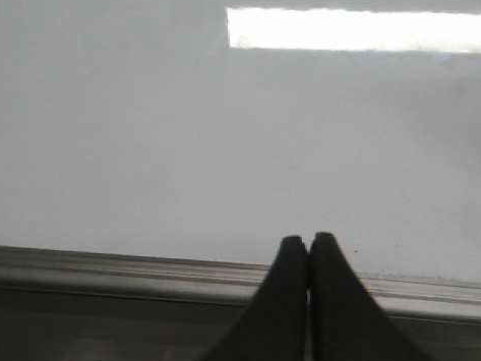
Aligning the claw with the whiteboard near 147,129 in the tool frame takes 9.5 cm left and 3.1 cm down.
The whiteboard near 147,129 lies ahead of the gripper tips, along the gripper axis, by 18.7 cm.
